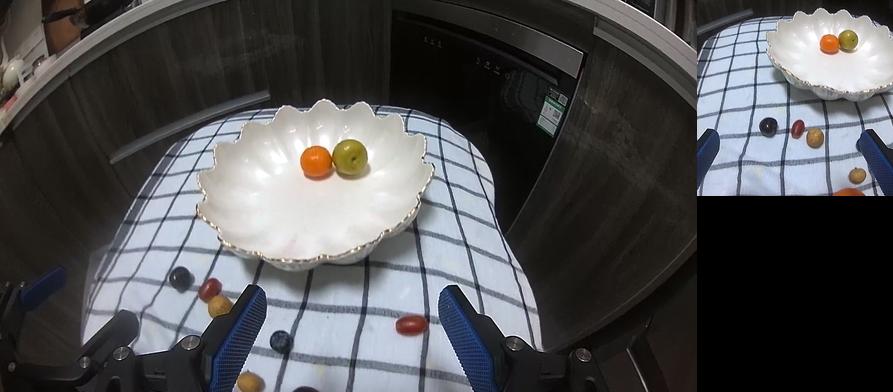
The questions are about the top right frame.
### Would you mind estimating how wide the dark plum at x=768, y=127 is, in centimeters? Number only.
2.9

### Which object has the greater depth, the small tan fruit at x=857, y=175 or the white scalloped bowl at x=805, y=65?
white scalloped bowl

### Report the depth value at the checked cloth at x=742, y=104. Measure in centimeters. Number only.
29.4

